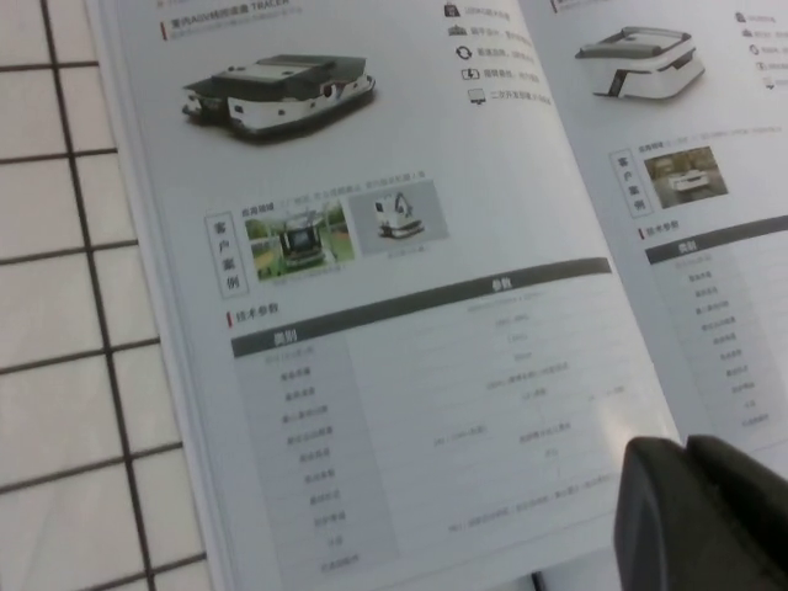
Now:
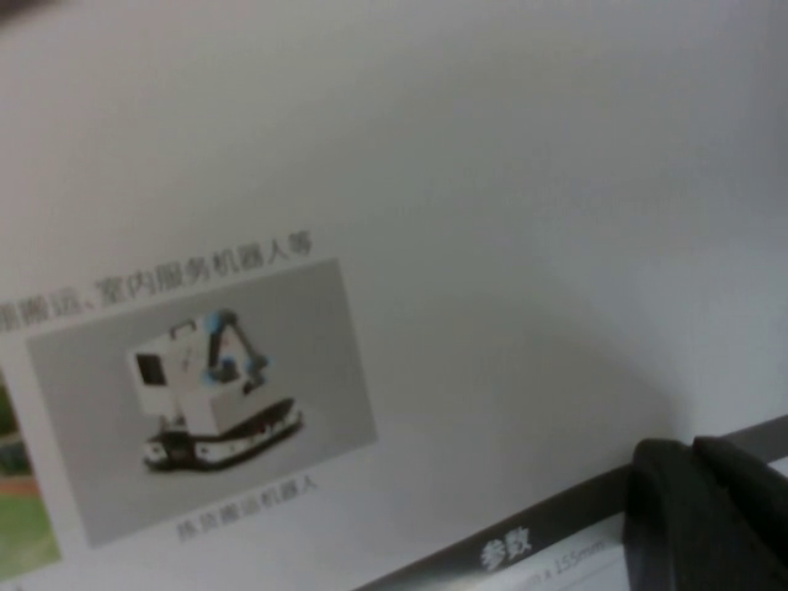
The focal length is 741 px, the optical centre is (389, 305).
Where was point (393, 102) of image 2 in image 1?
[442, 166]
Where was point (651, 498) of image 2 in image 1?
on the gripper
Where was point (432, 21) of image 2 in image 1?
[452, 146]
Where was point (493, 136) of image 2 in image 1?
[472, 176]
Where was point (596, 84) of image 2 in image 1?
[504, 163]
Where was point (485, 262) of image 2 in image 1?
[473, 210]
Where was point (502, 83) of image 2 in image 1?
[474, 162]
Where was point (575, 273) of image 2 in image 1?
[503, 216]
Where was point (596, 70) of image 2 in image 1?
[504, 159]
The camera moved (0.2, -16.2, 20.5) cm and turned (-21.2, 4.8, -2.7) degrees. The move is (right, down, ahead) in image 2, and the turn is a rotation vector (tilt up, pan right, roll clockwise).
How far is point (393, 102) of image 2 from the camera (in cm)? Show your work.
Same point in image 1: (442, 166)
Lens distortion: small
With the camera's turn undone = (442, 166) rotated by (21.2, -4.8, 2.7) degrees = (397, -152)
Shift in y = -152 - 102 = -254 px
Pixels from centre = -152 - 305 = -457 px
Depth = (focal length * move down - pixels from centre * move ahead) / shift = (741 * (-16.2) - (-457) * 20.5) / (-254) = (-12004.2 - (-9368.5)) / (-254) = -2635.7 / (-254) = 10.4 cm
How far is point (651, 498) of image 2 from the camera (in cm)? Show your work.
Same point in image 1: it moves with the camera, so can't triangulate
Depth ≈ 9.9 cm
